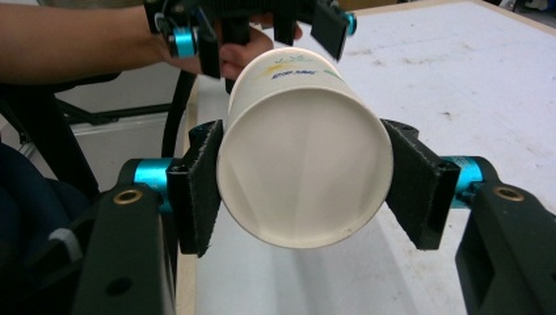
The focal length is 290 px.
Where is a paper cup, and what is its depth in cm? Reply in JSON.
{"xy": [303, 171], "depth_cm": 8.4}
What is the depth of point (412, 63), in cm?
37.6
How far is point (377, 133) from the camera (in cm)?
8.0
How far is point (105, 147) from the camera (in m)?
1.30
